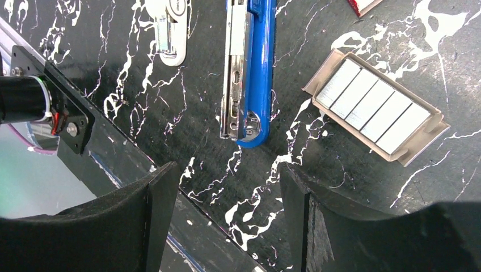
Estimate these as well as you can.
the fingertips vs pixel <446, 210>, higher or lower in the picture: higher
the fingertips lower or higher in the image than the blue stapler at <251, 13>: lower
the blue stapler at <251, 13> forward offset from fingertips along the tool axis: 11 cm
